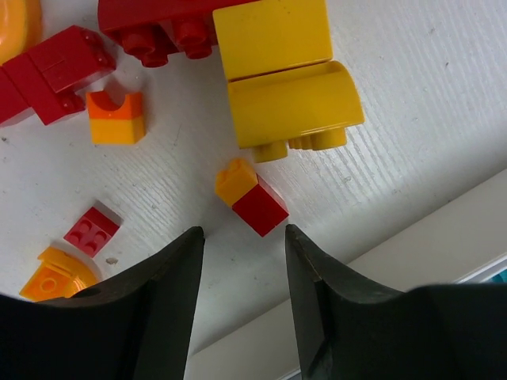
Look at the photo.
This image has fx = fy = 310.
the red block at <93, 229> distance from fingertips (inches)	3
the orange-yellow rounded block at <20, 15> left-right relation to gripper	left
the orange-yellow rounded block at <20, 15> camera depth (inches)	4
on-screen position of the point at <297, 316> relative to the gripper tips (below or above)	below
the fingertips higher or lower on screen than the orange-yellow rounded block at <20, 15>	lower
